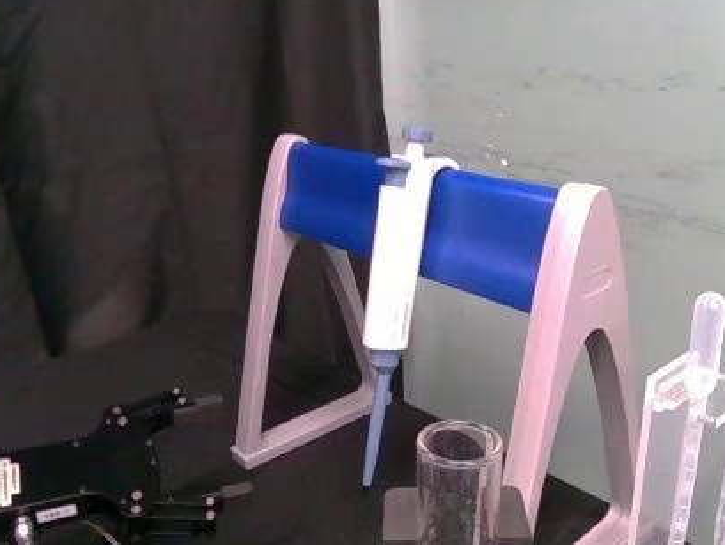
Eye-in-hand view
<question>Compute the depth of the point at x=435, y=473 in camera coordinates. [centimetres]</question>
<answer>14.1 centimetres</answer>
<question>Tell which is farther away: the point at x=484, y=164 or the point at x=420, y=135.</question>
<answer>the point at x=484, y=164</answer>
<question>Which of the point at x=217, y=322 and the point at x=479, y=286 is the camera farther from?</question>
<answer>the point at x=217, y=322</answer>
